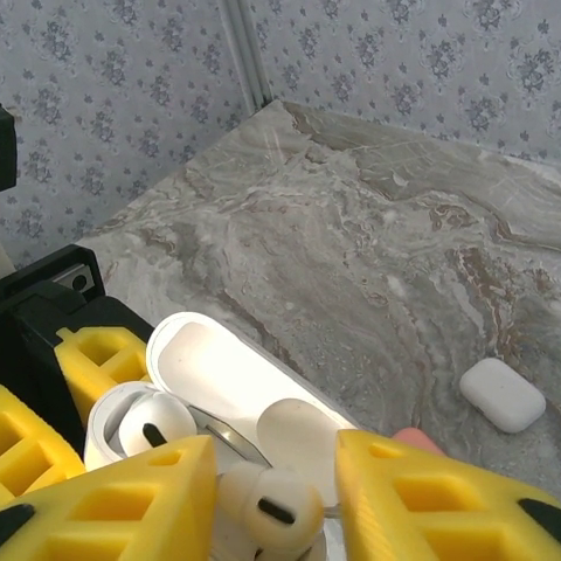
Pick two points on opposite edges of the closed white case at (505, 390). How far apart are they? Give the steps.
Physical size ≈ 4.4 cm
Opposite edges: (484, 414), (521, 375)
Size in pixels = √((521 − 484)² + (414 − 375)²) = 54 px
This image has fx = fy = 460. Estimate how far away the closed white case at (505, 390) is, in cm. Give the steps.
Distance from the camera = focal length × physical size / size in pixels = 460 × 4.4 / 54 = 37.5 cm
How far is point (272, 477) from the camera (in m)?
0.087
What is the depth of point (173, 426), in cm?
9.5
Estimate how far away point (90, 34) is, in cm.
63.5
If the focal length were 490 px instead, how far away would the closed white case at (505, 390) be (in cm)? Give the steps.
Distance from the camera = focal length × physical size / size in pixels = 490 × 4.4 / 54 = 39.9 cm
